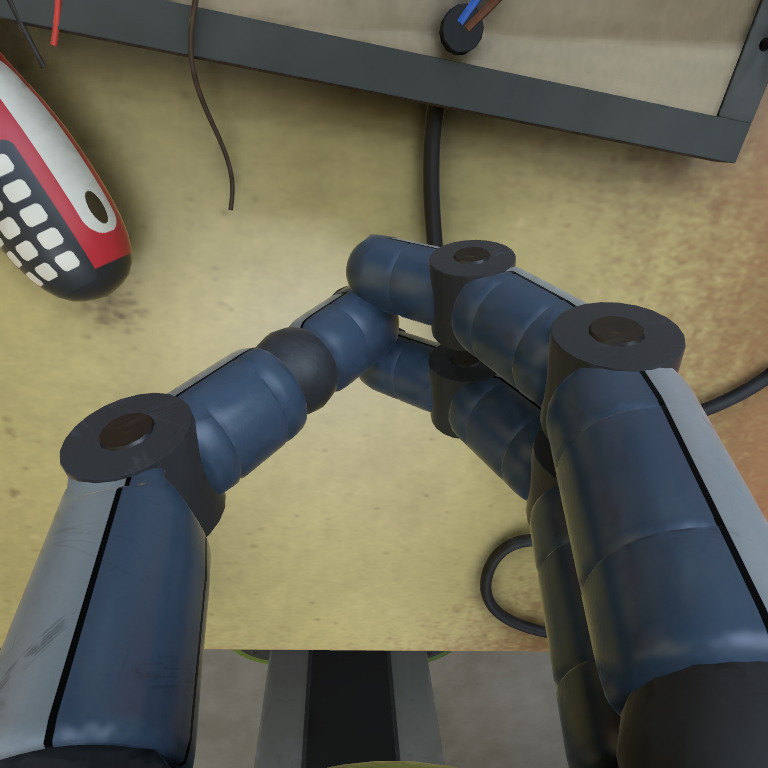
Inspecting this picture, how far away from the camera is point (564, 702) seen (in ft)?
0.213

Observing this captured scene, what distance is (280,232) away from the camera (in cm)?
17.5

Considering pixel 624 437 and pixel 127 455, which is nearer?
pixel 624 437

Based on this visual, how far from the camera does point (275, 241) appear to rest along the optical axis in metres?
0.177

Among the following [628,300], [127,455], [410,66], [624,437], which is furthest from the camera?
[628,300]

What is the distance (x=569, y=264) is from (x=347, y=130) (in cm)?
8.7

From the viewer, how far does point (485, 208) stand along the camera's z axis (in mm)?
177

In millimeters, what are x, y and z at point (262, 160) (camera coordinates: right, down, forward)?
(-38, -69, 166)

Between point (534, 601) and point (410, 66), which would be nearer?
point (410, 66)

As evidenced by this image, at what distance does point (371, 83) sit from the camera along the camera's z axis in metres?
0.145

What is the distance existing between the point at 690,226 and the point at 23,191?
0.203 meters

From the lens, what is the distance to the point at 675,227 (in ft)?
0.604

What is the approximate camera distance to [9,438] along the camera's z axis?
0.657ft

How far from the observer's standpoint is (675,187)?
17.8 cm

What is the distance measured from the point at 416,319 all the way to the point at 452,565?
16.7cm

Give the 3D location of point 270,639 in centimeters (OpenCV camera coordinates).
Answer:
(-5.4, 12.2, 25.4)

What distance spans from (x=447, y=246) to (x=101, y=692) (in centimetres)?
8.7

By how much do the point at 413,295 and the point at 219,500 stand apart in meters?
0.052

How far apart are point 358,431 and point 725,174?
0.155 m

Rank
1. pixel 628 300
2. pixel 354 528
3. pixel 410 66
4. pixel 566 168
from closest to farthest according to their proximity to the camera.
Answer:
pixel 410 66, pixel 566 168, pixel 628 300, pixel 354 528

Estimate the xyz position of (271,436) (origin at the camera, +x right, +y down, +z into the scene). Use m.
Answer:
(-0.020, 0.009, 0.095)

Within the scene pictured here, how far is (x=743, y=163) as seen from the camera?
17.6 cm

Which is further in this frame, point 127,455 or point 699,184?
point 699,184
